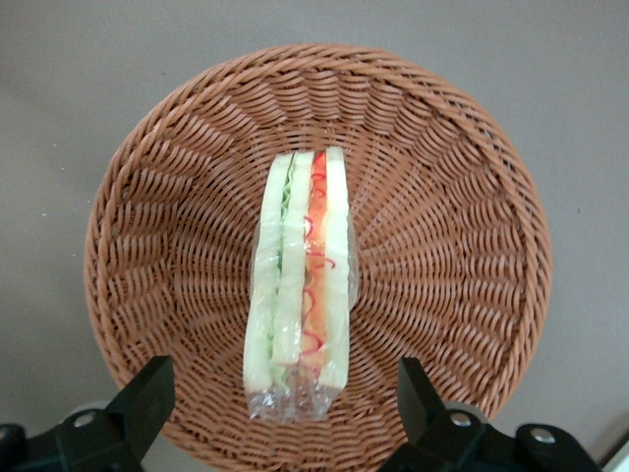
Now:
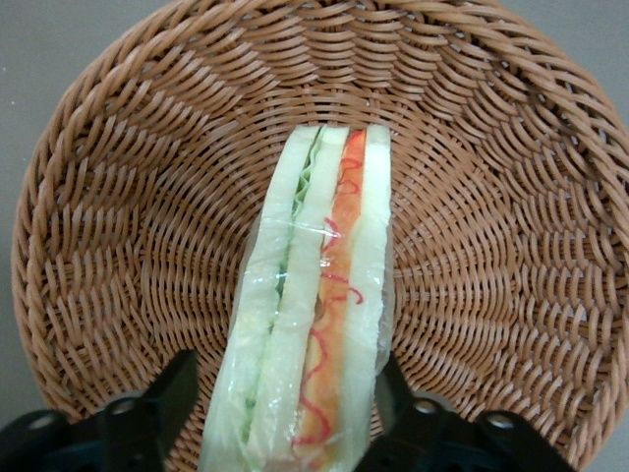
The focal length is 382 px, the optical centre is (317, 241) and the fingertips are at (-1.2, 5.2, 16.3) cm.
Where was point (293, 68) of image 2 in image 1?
[267, 115]
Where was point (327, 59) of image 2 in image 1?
[291, 105]
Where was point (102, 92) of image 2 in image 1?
[139, 153]
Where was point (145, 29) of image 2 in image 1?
[164, 106]
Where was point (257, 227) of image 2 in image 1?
[258, 230]
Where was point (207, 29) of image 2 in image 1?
[206, 101]
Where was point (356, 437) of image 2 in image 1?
[340, 347]
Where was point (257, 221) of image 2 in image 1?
[257, 227]
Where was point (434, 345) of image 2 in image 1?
[405, 304]
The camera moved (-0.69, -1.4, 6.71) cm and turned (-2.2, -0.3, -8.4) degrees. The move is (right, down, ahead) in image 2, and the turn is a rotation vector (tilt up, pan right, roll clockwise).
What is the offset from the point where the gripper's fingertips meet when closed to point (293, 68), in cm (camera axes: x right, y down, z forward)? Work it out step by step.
Match in image 1: (267, 115)
Lens distortion: small
With the camera's turn undone = (267, 115) rotated by (2.2, 0.3, 8.4) degrees = (289, 93)
Disparity in y = 93 - 68 = 25 px
Pixels from centre = 93 - 241 = -148 px
Depth = (focal length * move down - pixels from centre * move ahead) / disparity = (382 * (-1.4) - (-148) * 6.71) / 25 = (-534.8 - (-993.08)) / 25 = 458.28 / 25 = 18.3 cm
Right of the camera = (x - centre x) * depth / focal length = (293 - 317) * 18.3 / 382 = -1.1 cm
Down from the camera = (y - centre y) * depth / focal length = (68 - 241) * 18.3 / 382 = -8.3 cm
Offset = (right, down, depth) - fingertips = (-1.1, -8.3, 18.3) - (-1.2, 5.2, 16.3) = (0.1, -13.5, 2.0) cm
Between the fingers? no
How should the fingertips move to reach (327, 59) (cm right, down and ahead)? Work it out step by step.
Match in image 1: (291, 105)
Lens distortion: small
With the camera's turn undone = (291, 105) rotated by (2.2, 0.3, 8.4) degrees = (314, 86)
Disparity in y = 86 - 59 = 27 px
Pixels from centre = 86 - 241 = -155 px
Depth = (focal length * move down - pixels from centre * move ahead) / disparity = (382 * (-1.4) - (-155) * 6.71) / 27 = (-534.8 - (-1040.05)) / 27 = 505.25 / 27 = 18.7 cm
Right of the camera = (x - centre x) * depth / focal length = (327 - 317) * 18.7 / 382 = 0.5 cm
Down from the camera = (y - centre y) * depth / focal length = (59 - 241) * 18.7 / 382 = -8.9 cm
Offset = (right, down, depth) - fingertips = (0.5, -8.9, 18.7) - (-1.2, 5.2, 16.3) = (1.7, -14.1, 2.4) cm
Between the fingers? no
